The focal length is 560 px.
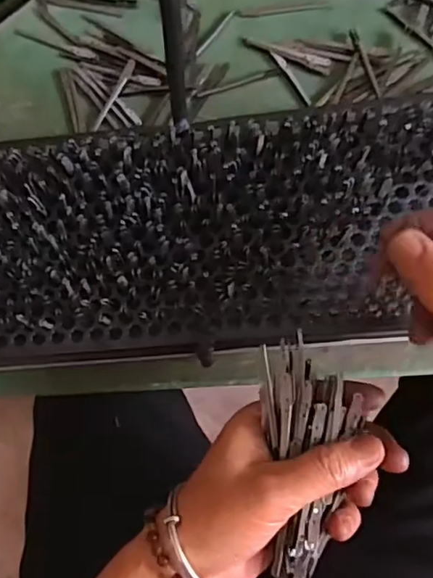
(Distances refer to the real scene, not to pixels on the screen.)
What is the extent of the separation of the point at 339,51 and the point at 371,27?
3.2cm

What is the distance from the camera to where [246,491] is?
0.852 ft

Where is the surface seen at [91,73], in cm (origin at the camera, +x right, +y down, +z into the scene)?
(-10.0, -16.6, 44.9)

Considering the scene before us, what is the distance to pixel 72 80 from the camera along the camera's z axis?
1.469 feet

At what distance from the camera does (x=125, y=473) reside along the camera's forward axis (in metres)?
0.484

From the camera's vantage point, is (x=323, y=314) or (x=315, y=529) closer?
(x=315, y=529)

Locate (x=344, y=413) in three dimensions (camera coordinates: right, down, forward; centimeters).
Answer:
(6.5, 6.5, 28.9)

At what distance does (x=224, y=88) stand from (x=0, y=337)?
0.254 meters

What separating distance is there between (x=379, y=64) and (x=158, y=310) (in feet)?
0.848

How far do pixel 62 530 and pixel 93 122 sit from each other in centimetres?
33.4

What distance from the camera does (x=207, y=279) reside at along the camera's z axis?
342mm

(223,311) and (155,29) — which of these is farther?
(155,29)

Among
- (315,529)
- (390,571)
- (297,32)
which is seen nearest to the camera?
(315,529)

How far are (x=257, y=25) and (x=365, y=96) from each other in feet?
0.334

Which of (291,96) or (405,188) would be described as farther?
(291,96)

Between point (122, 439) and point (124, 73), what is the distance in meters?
0.301

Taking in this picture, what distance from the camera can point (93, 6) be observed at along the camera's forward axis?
0.469 metres

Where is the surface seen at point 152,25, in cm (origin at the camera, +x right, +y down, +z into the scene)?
(-5.2, -20.4, 45.8)

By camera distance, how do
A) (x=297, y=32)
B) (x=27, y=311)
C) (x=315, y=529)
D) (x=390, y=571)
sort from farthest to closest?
(x=297, y=32) > (x=390, y=571) > (x=27, y=311) > (x=315, y=529)

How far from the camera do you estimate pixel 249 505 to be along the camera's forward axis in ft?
0.837

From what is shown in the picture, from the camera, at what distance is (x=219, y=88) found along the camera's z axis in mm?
444

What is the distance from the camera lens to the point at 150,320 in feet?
1.095

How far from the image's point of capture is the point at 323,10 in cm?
46.2
